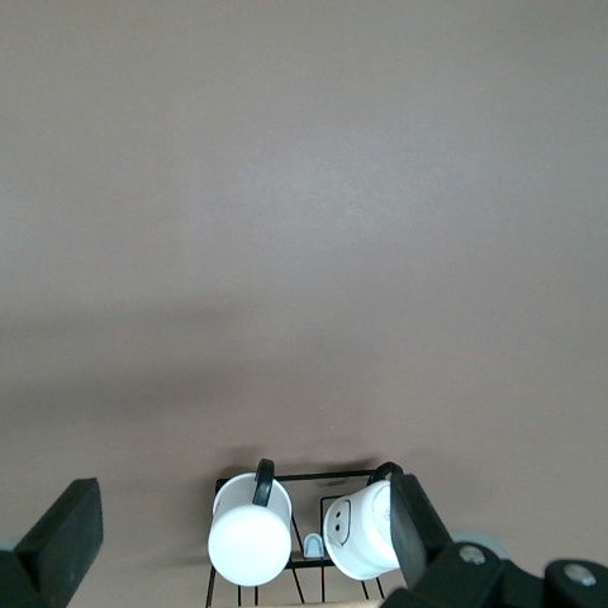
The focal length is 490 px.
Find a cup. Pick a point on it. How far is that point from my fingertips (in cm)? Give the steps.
Where the fingertips would meet: pixel (247, 484), depth ≈ 16.4 cm
Cup: pixel (248, 537), depth ≈ 50.3 cm
Forward = object depth - fingertip depth = 50.3 - 16.4 = 33.9 cm
Right of the fingertips ≈ -2.1 cm
Down from the fingertips ≈ 17.9 cm
Total distance = √(forward² + right² + down²) = √(33.9² + (-2.1)² + 17.9²) = 38.4 cm
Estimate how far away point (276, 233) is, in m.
0.609
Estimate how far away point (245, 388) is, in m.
0.638
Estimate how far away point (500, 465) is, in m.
0.664
